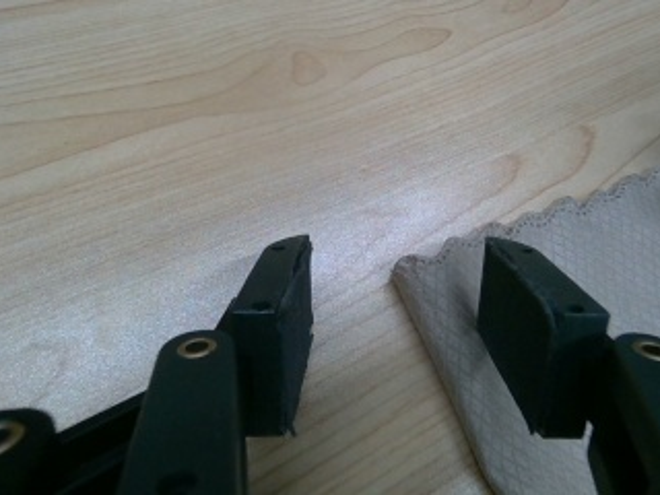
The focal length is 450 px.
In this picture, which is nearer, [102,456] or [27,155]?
[102,456]

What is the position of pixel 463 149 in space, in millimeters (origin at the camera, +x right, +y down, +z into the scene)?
(42, -31, 139)

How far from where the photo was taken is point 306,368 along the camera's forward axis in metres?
0.104

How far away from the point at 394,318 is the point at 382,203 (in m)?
0.034

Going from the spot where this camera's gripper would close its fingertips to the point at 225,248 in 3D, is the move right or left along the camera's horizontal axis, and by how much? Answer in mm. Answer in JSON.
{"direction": "left", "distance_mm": 42}

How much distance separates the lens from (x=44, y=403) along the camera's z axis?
0.317 ft

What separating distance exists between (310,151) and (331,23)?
57 mm

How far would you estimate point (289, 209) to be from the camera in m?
0.123

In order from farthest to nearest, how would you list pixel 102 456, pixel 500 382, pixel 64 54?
pixel 64 54 > pixel 500 382 > pixel 102 456

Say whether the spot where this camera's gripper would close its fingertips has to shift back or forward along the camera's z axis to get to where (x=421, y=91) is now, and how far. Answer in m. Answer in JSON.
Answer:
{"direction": "forward", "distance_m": 0.035}

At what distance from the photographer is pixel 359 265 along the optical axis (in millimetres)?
118

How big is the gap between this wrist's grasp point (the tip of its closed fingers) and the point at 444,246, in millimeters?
20

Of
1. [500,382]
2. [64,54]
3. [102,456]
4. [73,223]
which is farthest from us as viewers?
[64,54]

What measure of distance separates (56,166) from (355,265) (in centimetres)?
8.3

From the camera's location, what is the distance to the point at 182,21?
0.490ft

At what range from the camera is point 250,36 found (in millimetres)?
150

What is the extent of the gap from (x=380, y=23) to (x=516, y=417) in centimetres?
13.7

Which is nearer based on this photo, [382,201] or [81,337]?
[81,337]

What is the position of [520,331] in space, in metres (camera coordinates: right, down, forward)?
(0.033, 0.014, 0.076)

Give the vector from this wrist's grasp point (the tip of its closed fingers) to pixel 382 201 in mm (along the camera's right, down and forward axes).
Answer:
(0, -21, 15)

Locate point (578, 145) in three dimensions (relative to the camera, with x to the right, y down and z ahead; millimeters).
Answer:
(84, -34, 145)

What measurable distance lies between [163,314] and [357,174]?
0.064 meters

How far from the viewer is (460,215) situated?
0.421 ft

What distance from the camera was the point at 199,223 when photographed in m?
0.118

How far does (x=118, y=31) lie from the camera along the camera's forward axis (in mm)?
144

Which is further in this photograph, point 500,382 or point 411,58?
point 411,58

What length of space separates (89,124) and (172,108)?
2.3 cm
